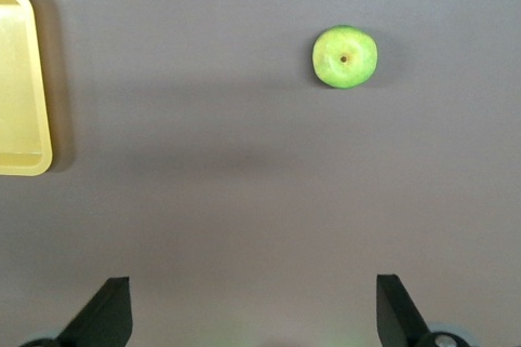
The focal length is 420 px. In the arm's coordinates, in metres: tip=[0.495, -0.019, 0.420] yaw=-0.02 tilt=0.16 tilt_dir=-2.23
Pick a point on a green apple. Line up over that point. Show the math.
Green apple: at (345, 53)
Spot straight below the gripper: (300, 99)
Offset right in the picture ≈ 0.055 m
Offset up in the picture ≈ 0.065 m
Picture right, in the arm's axes = (cos(yaw), sin(yaw)) = (cos(-0.02), sin(-0.02)) = (1.000, -0.020)
Picture up, in the arm's axes = (-sin(yaw), cos(yaw)) = (0.020, 1.000)
Move = offset right × picture right + offset up × picture up = 0.055 × (1.000, -0.020) + 0.065 × (0.020, 1.000) = (0.056, 0.064) m
Target = tip + move = (0.495, -0.019) + (0.056, 0.064) = (0.551, 0.045) m
Distance to move = √(0.056² + 0.064²) = 0.085 m
Lined up to begin with (within 0.02 m)? 0.085 ≥ 0.02, so no
